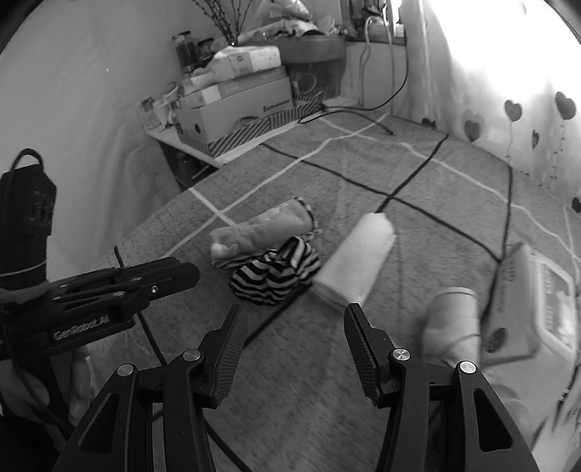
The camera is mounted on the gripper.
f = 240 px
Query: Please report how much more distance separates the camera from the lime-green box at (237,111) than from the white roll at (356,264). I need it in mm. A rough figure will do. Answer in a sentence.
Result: Seen from the camera, the lime-green box at (237,111) lies further off than the white roll at (356,264) by about 274 millimeters.
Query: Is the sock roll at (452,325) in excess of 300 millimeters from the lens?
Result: no
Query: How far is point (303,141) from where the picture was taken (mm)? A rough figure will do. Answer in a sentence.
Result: The depth of point (303,141) is 409 millimeters.
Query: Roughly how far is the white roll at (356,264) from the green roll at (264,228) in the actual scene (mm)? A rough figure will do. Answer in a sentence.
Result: The estimated distance from the green roll at (264,228) to the white roll at (356,264) is 91 millimeters.
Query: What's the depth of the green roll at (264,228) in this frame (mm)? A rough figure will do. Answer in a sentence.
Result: The green roll at (264,228) is at a depth of 223 millimeters.
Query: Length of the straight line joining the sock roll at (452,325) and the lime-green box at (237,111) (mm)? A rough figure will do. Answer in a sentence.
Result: The vector from the sock roll at (452,325) to the lime-green box at (237,111) has a length of 544 millimeters.
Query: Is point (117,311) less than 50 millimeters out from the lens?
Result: no
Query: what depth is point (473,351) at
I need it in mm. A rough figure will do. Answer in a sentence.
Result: Point (473,351) has a depth from the camera of 112 millimeters.
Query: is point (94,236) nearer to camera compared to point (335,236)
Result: no
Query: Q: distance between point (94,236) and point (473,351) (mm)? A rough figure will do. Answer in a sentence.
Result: The distance from point (94,236) to point (473,351) is 1295 millimeters.
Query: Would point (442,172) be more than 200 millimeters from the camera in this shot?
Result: yes
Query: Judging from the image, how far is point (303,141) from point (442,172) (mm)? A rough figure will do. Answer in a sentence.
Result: The distance from point (303,141) to point (442,172) is 250 millimeters.
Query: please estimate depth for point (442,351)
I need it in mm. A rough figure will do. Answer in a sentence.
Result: The camera is separated from point (442,351) by 120 millimeters.
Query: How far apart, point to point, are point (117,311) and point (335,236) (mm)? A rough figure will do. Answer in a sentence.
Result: Point (117,311) and point (335,236) sit about 214 millimeters from each other.
